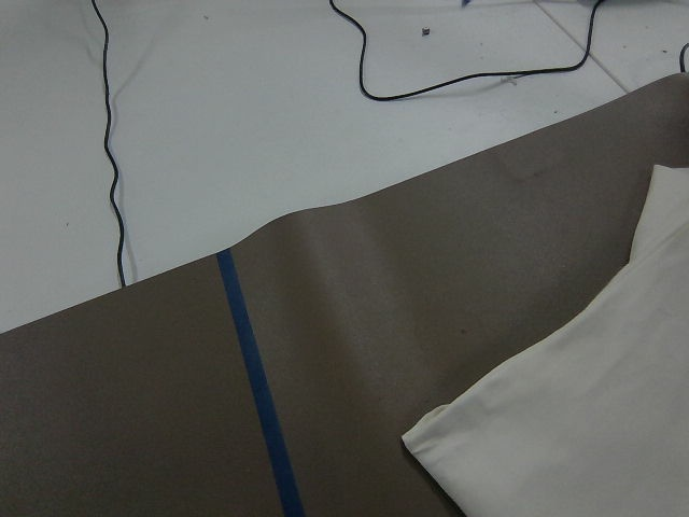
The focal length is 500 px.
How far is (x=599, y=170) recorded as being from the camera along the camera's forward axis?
1.085ft

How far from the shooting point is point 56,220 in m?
0.516

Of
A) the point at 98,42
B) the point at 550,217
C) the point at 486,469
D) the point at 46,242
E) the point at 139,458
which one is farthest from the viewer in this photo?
the point at 98,42

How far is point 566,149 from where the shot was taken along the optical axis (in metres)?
0.343

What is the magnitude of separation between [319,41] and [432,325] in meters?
0.444

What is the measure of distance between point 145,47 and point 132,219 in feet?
0.909

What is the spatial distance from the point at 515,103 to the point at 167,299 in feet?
1.278

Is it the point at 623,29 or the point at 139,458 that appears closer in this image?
the point at 139,458

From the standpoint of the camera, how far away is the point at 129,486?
270mm

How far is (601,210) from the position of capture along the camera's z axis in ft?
1.036

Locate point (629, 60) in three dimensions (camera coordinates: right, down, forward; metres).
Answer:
(0.295, -0.209, 0.518)

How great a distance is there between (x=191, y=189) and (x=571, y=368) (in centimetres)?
39.3

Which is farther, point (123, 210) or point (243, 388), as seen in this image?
point (123, 210)

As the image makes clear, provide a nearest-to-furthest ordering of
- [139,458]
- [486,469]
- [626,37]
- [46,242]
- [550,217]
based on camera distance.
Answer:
[486,469], [139,458], [550,217], [46,242], [626,37]

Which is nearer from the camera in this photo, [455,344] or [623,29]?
[455,344]

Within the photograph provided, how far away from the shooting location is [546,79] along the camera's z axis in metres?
0.521

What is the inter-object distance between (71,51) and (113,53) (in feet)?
0.219

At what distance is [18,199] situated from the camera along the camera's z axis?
0.539 metres

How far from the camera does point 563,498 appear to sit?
9.41 inches

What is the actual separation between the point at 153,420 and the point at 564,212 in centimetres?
28.0

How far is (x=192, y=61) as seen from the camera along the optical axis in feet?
2.025

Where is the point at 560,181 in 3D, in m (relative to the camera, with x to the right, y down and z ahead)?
(0.142, -0.053, 0.330)

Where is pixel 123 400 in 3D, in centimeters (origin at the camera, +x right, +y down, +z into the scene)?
(-13.1, 8.2, 29.6)
